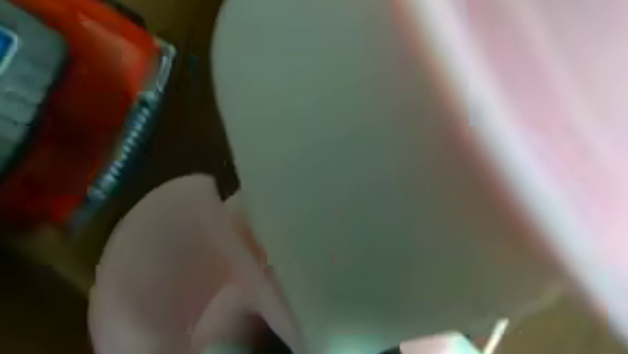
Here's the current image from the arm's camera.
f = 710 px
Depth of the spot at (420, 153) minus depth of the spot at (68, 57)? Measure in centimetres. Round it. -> Approximately -7 centimeters.
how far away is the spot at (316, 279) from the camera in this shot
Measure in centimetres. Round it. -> It's 8 centimeters away.
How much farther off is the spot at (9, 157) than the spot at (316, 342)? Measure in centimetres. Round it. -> Close to 6 centimeters.
